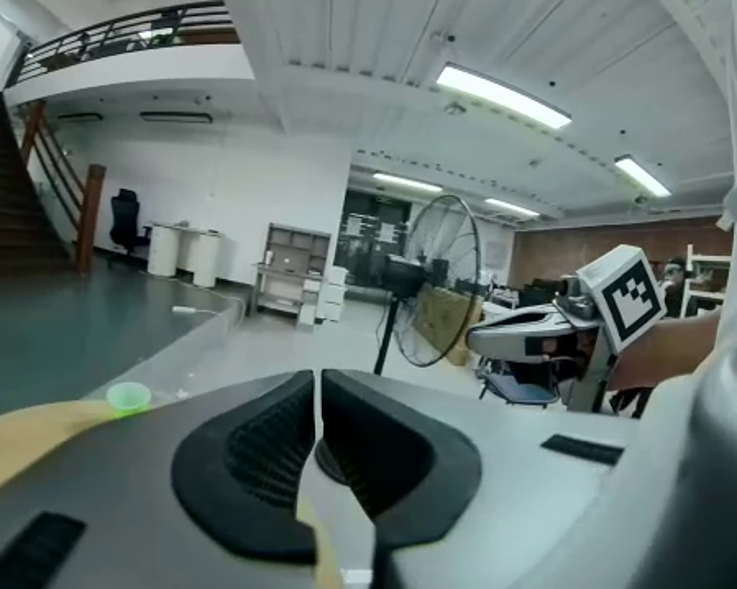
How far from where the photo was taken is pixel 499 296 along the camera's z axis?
5328 mm

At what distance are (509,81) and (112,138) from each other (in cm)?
546.5

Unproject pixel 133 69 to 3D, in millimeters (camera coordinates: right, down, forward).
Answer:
(-2586, -2530, 1258)

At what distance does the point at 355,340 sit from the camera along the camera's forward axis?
327.9cm

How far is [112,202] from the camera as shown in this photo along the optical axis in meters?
2.181

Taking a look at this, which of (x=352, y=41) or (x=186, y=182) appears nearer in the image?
(x=352, y=41)

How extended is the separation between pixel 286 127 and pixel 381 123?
1348 millimetres

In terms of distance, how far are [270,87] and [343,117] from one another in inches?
48.79

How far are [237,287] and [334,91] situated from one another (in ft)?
9.286

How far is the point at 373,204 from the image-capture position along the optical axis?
4.601 meters

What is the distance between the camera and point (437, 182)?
4.387 metres

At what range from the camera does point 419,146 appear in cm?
351.1

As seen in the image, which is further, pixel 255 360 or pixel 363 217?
pixel 363 217

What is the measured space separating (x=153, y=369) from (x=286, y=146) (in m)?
3.280

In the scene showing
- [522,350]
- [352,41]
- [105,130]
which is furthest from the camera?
[105,130]

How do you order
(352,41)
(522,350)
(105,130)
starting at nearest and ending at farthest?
1. (522,350)
2. (352,41)
3. (105,130)

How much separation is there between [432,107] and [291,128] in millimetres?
2053

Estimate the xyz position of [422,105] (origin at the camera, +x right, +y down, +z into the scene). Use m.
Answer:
(0.656, -1.917, 2.145)

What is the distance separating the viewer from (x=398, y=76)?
1902mm

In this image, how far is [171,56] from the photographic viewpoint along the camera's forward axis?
135.4cm

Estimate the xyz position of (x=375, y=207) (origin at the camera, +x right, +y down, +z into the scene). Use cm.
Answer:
(16.4, -167.4, 462.1)

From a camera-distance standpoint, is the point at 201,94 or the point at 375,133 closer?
the point at 201,94

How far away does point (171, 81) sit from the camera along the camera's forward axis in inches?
58.70
